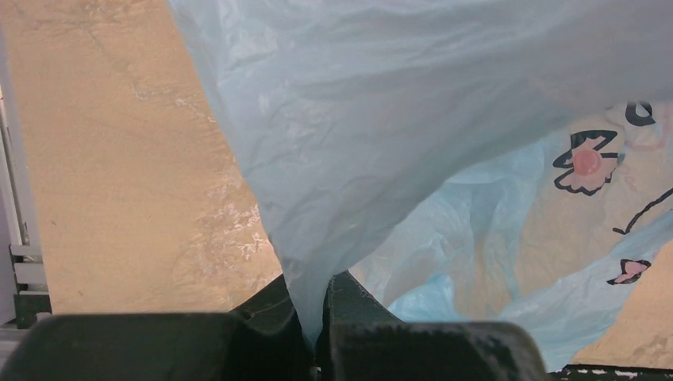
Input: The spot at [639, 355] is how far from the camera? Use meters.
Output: It's 0.296 m away.
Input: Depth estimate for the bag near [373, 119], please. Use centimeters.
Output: About 22.9 cm from the camera.
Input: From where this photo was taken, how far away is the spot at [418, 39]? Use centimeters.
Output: About 23.0 cm.
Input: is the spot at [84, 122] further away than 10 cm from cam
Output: yes
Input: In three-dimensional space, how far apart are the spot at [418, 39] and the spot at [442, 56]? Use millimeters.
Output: About 20 mm, straight-line.
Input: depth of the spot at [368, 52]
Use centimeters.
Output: It's about 23.4 cm away.
